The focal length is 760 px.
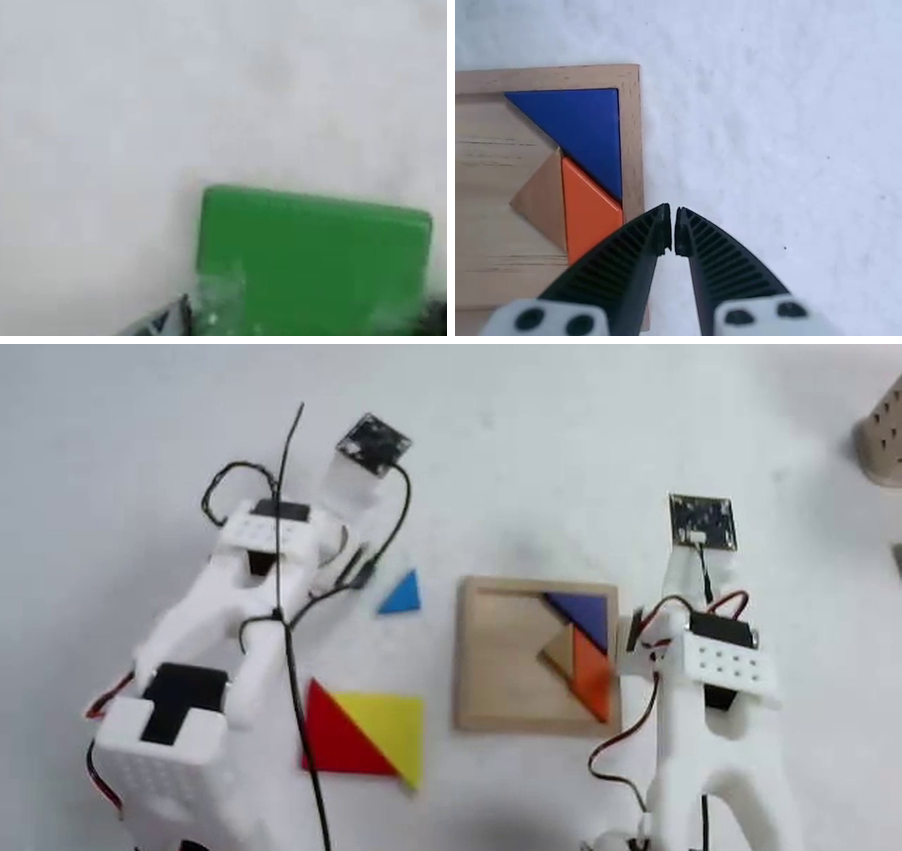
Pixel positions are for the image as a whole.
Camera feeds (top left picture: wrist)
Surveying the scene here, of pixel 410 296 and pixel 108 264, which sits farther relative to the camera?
pixel 108 264

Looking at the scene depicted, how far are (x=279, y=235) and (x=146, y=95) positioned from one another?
0.034 meters

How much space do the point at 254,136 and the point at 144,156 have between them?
19mm

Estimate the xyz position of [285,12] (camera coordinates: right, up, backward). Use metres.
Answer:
(0.010, 0.025, -0.123)

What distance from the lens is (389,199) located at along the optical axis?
122 mm

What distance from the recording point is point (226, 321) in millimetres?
116

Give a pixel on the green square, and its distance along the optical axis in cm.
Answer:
[314,288], 11.2 cm

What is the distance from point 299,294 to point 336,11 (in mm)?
45

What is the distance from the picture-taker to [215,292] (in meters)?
0.116

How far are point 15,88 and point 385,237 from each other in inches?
2.67

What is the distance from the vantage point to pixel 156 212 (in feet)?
0.424

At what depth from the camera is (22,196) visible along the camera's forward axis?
134 mm

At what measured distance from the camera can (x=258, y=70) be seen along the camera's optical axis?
12.5 cm

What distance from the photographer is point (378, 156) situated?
0.400 feet

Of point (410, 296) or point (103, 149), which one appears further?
point (103, 149)

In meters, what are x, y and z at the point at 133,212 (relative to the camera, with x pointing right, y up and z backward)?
(-0.015, -0.008, -0.130)

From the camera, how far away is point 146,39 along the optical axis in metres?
0.128
